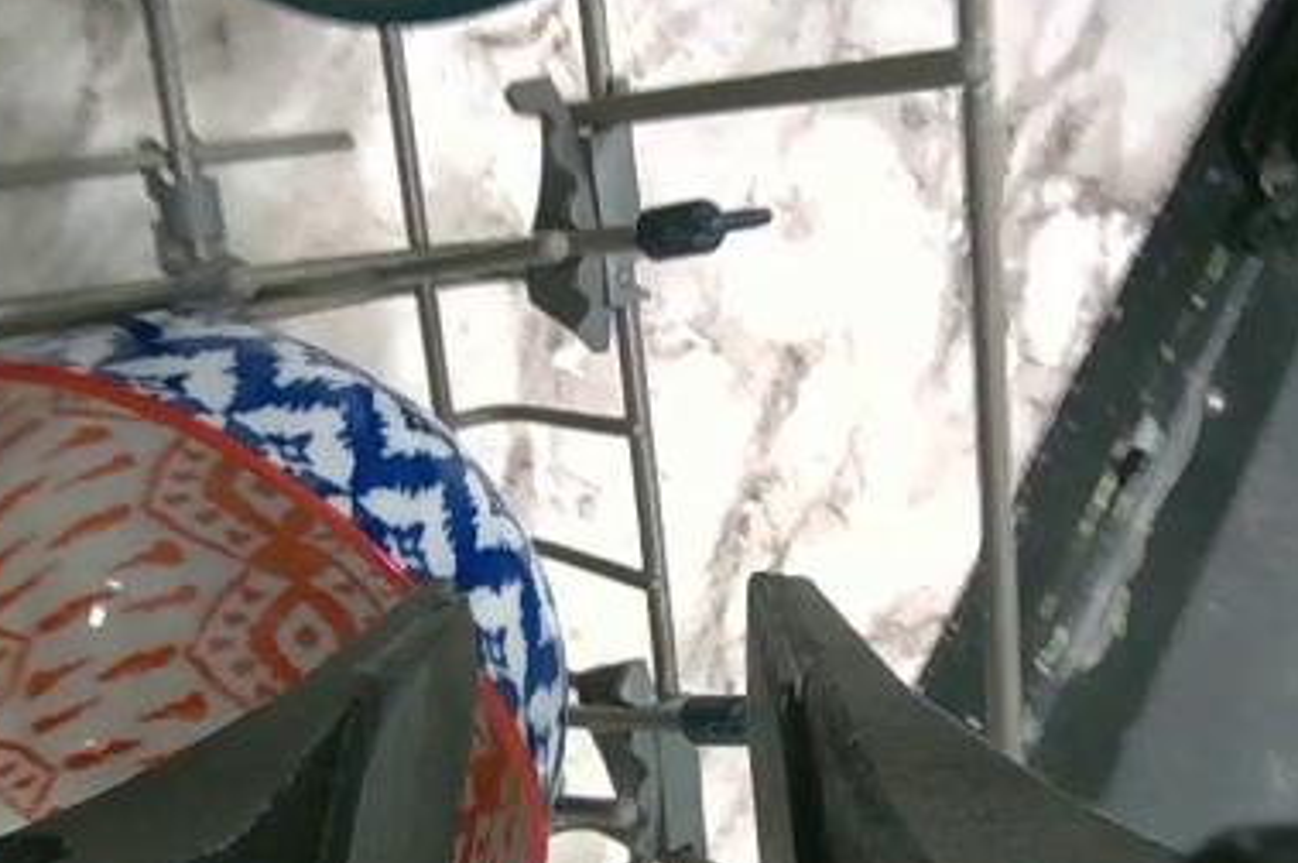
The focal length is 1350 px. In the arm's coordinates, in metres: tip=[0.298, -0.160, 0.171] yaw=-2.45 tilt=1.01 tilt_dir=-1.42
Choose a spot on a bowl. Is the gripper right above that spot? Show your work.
Bowl: pixel (107, 532)
Spot straight below the gripper: (441, 567)
Error right in the picture ≈ -0.019 m
Error up in the picture ≈ -0.001 m
Picture right, in the arm's axes = (cos(yaw), sin(yaw)) = (cos(-2.45), sin(-2.45)) = (-0.770, -0.638)
Picture up, in the arm's axes = (-sin(yaw), cos(yaw)) = (0.638, -0.770)
Move = error right × picture right + error up × picture up = -0.019 × (-0.770, -0.638) + (-0.001) × (0.638, -0.770) = (0.014, 0.013) m
Target = tip + move = (0.298, -0.160) + (0.014, 0.013) = (0.312, -0.147) m
Length of the move = √(0.014² + 0.013²) = 0.019 m
Lined up (within 0.02 m)? 0.019 < 0.02, so yes
